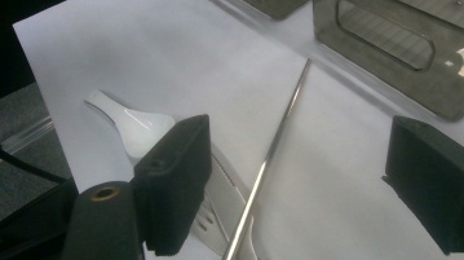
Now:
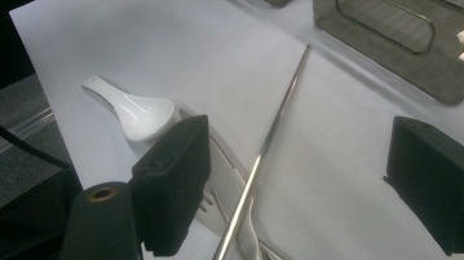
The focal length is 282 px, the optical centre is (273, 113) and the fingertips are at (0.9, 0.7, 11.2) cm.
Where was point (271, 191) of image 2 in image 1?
[272, 210]
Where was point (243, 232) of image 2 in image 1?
[243, 252]
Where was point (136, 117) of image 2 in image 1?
[137, 132]
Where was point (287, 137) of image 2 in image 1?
[288, 153]
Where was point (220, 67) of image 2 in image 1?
[220, 81]
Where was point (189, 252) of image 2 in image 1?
out of view
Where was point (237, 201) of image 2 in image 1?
[237, 220]
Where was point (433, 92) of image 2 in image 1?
[434, 108]
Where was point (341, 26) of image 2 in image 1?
[341, 40]
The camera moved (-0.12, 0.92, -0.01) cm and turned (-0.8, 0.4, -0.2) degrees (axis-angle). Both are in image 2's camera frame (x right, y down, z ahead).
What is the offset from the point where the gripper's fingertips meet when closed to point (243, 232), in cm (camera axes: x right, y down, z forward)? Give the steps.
Same point in image 1: (243, 252)
Lens distortion: small, but the parallax is too slight for a reliable depth
Depth by eye ~ 17.2 cm
Right of the camera = (x - centre x) * depth / focal length = (243 - 273) * 17.2 / 282 = -1.8 cm
Down from the camera = (y - centre y) * depth / focal length = (232 - 113) * 17.2 / 282 = 7.3 cm
From the fingertips = (right, down, depth) - fingertips = (-1.8, 7.3, 17.2) - (0.9, 0.7, 11.2) = (-2.7, 6.6, 6.0) cm
Would the fingertips close on that exact spot? no
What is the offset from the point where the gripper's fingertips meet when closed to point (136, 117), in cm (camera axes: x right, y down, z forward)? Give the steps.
Same point in image 1: (137, 132)
Lens distortion: small
Without the rotation = (137, 132) rotated by (0.8, -0.4, 0.2) degrees = (135, 128)
Disparity in y = 128 - 117 = 11 px
Pixels from centre = 128 - 113 = 15 px
Depth = (focal length * move down - pixels from centre * move ahead) / disparity = (282 * 0.92 - 15 * (-0.01)) / 11 = (259.44 - (-0.15)) / 11 = 259.59 / 11 = 23.6 cm
Right of the camera = (x - centre x) * depth / focal length = (136 - 273) * 23.6 / 282 = -11.5 cm
Down from the camera = (y - centre y) * depth / focal length = (117 - 113) * 23.6 / 282 = 0.3 cm
From the fingertips = (right, down, depth) - fingertips = (-11.5, 0.3, 23.6) - (0.9, 0.7, 11.2) = (-12.4, -0.4, 12.4) cm
Would the fingertips close on that exact spot? no
